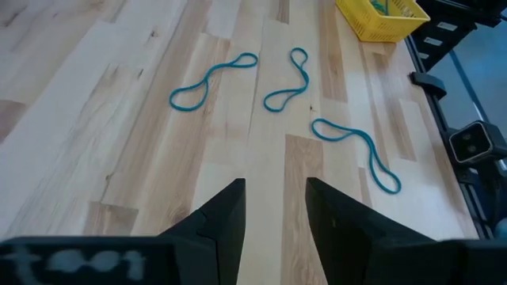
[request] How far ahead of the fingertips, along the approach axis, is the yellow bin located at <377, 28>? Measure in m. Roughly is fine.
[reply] 0.36 meters.
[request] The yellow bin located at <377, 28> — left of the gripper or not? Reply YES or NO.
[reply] NO.
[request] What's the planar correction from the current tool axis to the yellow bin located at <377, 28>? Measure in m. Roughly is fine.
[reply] Right by 0.19 meters, up by 0.09 meters.
